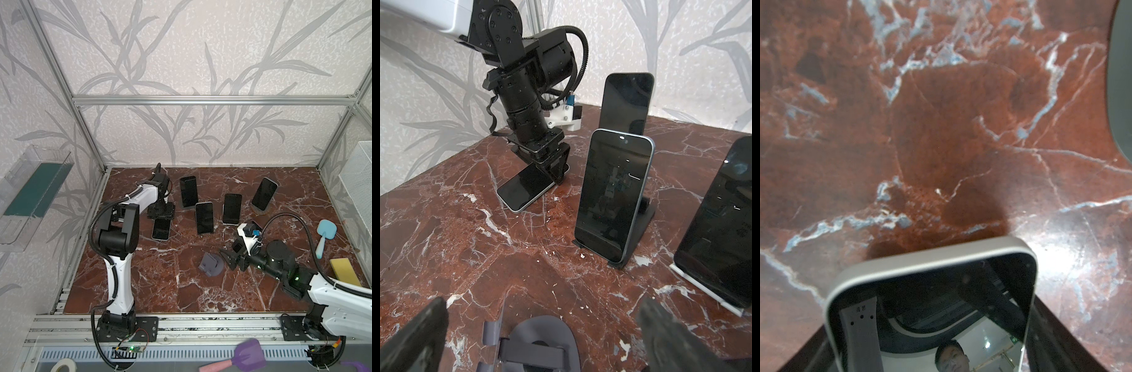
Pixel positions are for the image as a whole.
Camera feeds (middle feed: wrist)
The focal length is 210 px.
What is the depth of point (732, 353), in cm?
19.7
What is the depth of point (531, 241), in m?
0.34
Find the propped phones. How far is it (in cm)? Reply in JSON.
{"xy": [614, 193], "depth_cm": 24.5}
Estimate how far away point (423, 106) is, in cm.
60.0
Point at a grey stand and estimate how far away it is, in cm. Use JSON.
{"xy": [540, 328], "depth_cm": 24.3}
